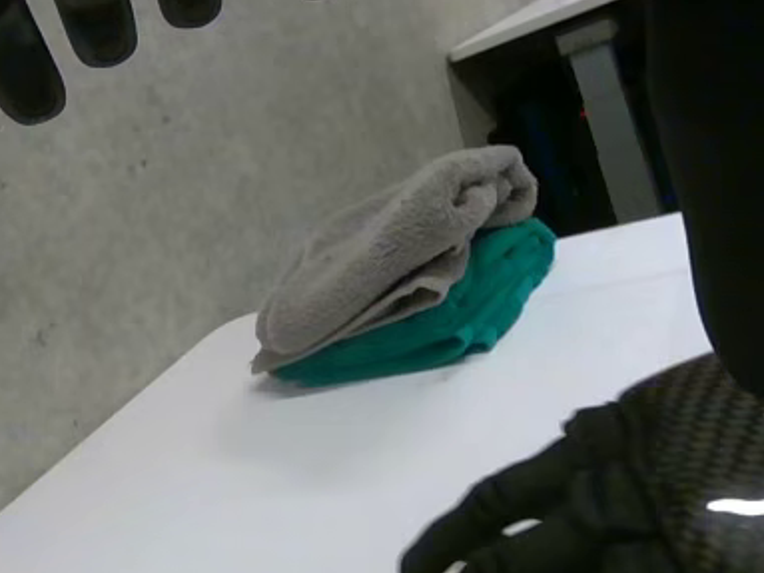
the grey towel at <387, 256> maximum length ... 24.5 cm
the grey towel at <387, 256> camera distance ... 52.9 cm
